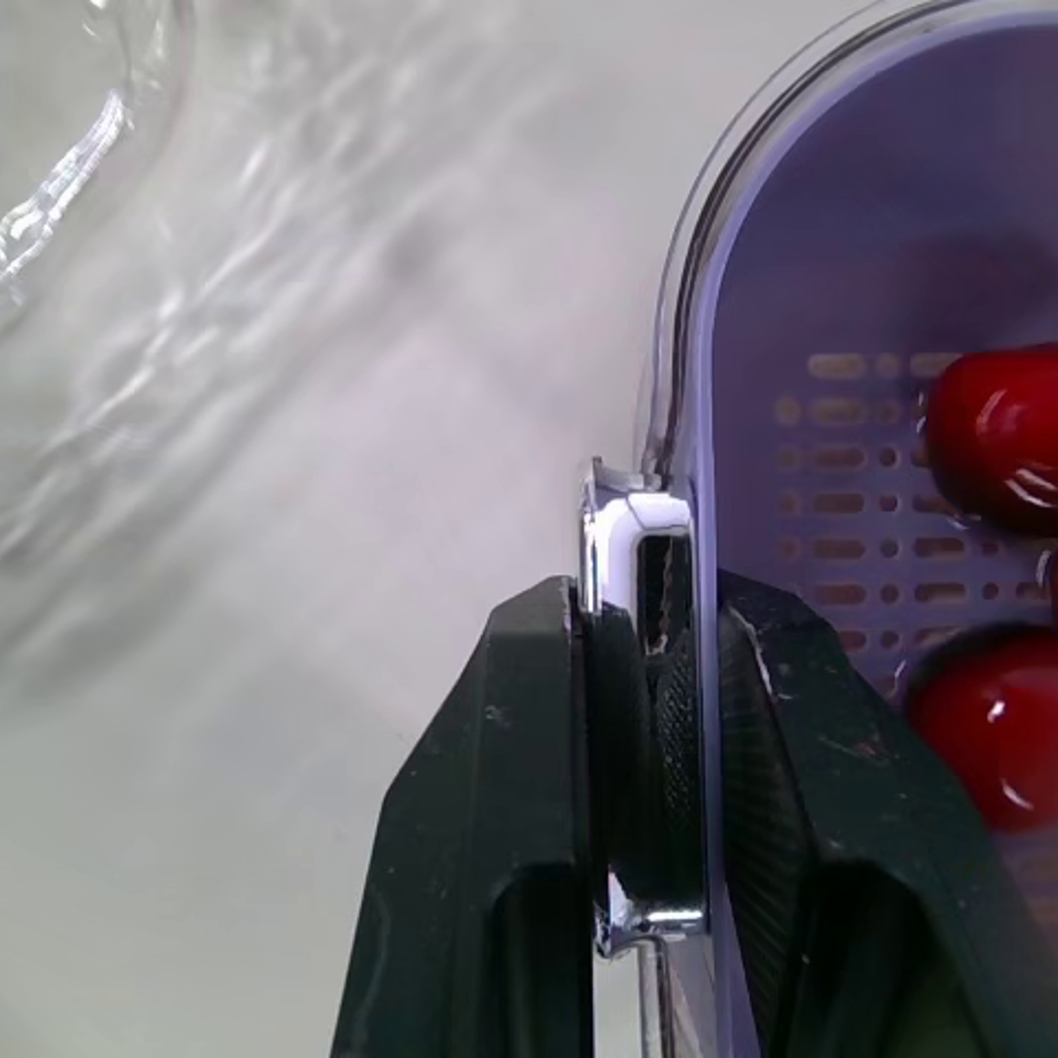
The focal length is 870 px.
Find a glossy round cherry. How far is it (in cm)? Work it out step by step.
Location: (1039, 430)
Edges: (1039, 347), (1039, 534)
Size in pixels = 534 − 347 = 187 px
Real size ≈ 2.9 cm
Depth = focal length × real size ÷ size in pixels = 870 × 2.9 ÷ 187 = 13.5 cm
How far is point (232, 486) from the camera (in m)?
0.17
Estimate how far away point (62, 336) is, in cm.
16.7
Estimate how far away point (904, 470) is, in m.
0.15
